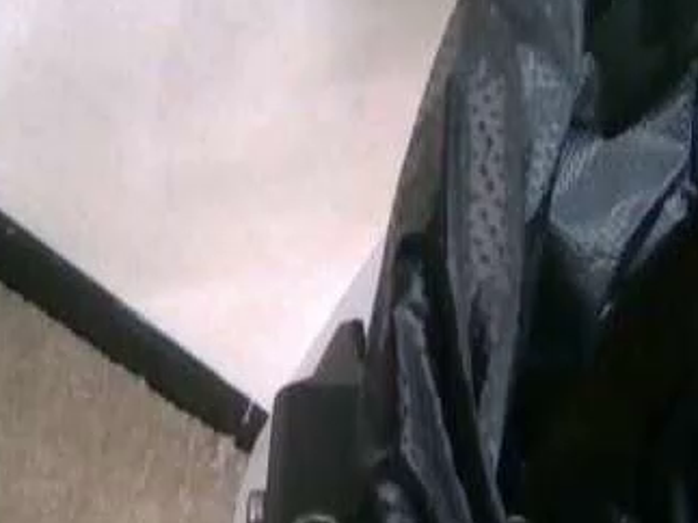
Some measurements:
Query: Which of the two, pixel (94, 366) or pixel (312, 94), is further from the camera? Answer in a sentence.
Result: Between pixel (94, 366) and pixel (312, 94), the more distant from the lens is pixel (94, 366).
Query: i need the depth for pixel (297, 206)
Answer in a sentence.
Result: Relative to the camera, pixel (297, 206) sits at a depth of 0.475 m.
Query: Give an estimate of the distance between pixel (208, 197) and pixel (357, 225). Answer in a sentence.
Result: Taking depth into account, pixel (208, 197) and pixel (357, 225) are 0.102 m apart.
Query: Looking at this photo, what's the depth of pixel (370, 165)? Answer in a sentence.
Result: Pixel (370, 165) appears at a camera distance of 0.450 m.
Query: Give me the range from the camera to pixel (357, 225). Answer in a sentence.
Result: Pixel (357, 225) appears at a camera distance of 0.485 m.
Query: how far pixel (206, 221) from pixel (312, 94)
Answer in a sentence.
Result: Taking depth into account, pixel (206, 221) and pixel (312, 94) are 0.119 m apart.
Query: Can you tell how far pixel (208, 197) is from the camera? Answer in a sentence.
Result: The distance from the camera to pixel (208, 197) is 0.473 m.
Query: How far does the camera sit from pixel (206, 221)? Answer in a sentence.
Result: From the look of it, pixel (206, 221) is 0.490 m from the camera.
